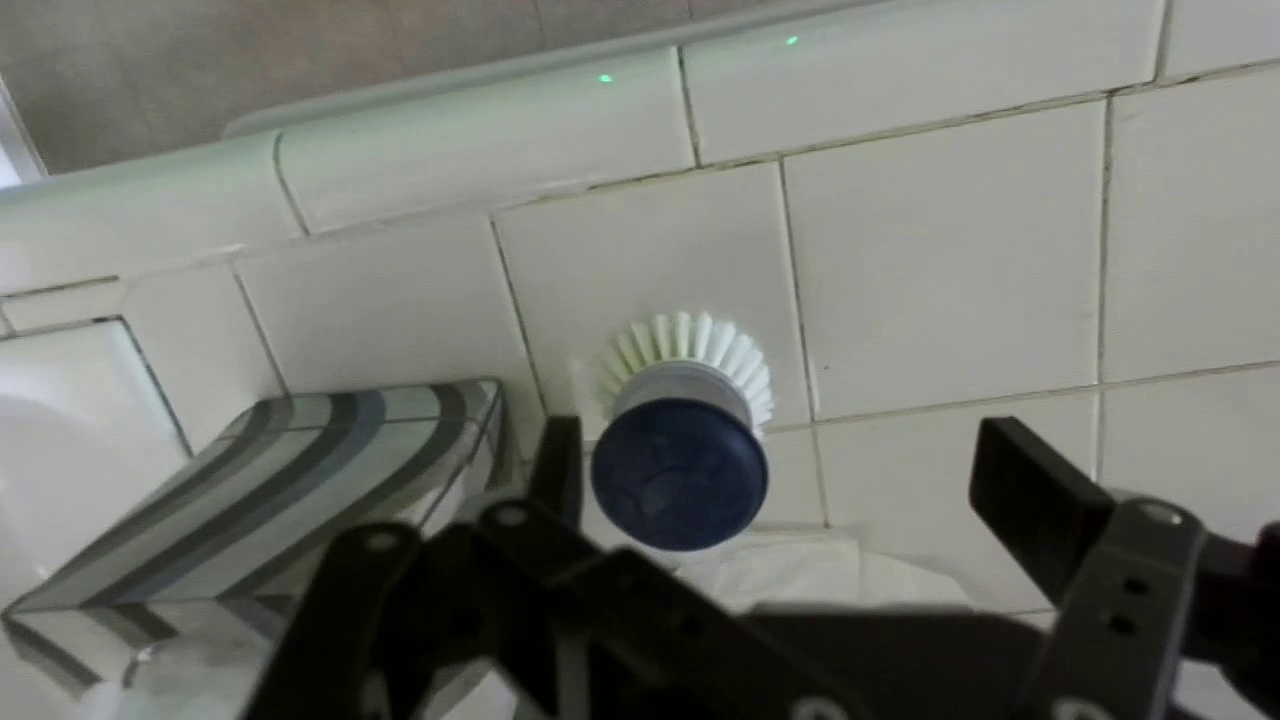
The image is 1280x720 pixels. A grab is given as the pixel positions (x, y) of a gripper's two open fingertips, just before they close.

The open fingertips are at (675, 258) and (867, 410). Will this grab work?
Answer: No

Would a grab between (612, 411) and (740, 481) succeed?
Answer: No

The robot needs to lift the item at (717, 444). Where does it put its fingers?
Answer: [[572, 432], [794, 446]]

